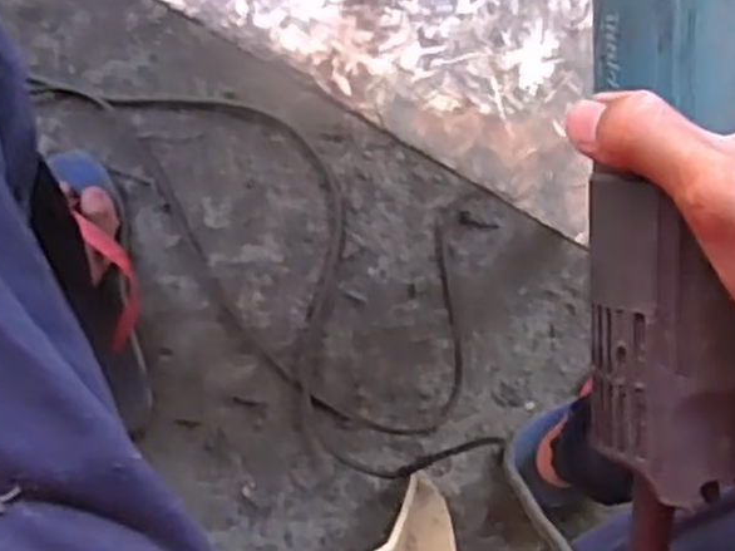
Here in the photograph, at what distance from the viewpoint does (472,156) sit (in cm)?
47.5

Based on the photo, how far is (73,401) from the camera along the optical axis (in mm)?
385

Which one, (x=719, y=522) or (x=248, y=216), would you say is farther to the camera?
(x=248, y=216)

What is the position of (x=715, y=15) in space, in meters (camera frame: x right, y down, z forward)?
(0.102, -0.076, 0.251)

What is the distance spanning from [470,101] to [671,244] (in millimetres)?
232

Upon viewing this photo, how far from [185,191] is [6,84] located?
44.7 centimetres

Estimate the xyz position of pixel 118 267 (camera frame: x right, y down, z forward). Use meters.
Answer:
(-0.215, -0.009, 0.859)

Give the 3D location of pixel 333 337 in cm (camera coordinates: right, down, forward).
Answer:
(-2.8, 5.6, 88.2)

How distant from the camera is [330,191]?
891 millimetres

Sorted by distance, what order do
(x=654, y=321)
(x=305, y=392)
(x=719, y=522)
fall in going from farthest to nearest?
1. (x=305, y=392)
2. (x=719, y=522)
3. (x=654, y=321)

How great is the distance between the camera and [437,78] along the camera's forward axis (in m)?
0.48

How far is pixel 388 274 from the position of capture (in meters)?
0.89

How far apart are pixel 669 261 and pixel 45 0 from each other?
2.688ft

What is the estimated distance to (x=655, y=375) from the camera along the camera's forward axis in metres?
0.27

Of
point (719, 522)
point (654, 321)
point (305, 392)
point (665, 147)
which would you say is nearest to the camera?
point (665, 147)

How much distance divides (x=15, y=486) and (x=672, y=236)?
10.71 inches

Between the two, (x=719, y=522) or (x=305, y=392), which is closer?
(x=719, y=522)

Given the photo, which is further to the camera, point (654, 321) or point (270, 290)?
point (270, 290)

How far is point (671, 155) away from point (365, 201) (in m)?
0.66

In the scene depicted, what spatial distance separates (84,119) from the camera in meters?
0.91

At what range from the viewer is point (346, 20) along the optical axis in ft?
1.59

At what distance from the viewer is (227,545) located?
0.87 m

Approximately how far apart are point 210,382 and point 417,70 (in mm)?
476
